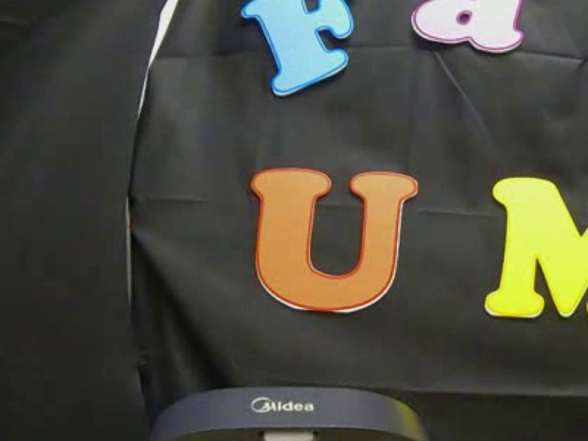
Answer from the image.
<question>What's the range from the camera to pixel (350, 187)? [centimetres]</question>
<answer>90.1</answer>
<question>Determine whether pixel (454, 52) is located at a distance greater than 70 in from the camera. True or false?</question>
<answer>False.</answer>
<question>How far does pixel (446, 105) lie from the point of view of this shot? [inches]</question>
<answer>33.8</answer>
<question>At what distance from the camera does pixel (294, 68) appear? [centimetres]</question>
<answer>97.2</answer>
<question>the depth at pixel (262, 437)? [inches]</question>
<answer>9.7</answer>
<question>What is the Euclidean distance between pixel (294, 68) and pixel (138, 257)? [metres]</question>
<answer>0.559</answer>
